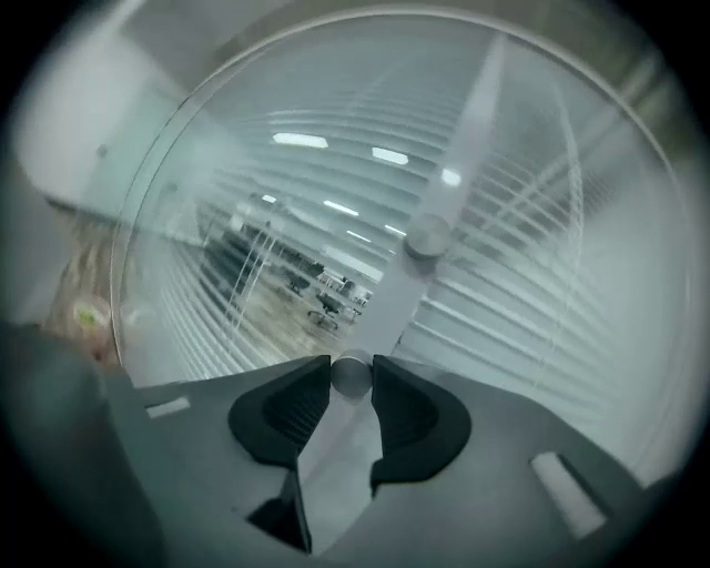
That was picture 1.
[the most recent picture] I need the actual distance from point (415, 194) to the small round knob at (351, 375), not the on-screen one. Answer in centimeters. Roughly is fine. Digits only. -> 17
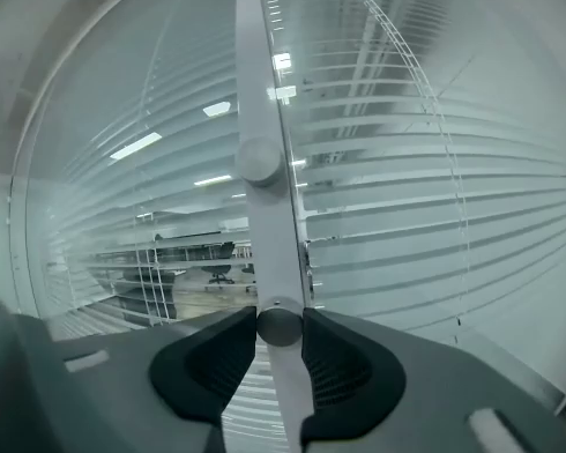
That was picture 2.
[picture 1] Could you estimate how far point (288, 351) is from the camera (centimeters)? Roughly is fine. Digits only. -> 17
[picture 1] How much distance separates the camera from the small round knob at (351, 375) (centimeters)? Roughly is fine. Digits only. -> 12
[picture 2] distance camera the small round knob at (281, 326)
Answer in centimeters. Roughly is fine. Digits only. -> 11
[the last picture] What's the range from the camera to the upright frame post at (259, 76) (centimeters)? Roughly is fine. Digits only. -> 12
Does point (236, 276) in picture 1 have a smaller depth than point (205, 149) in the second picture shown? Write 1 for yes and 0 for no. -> 0
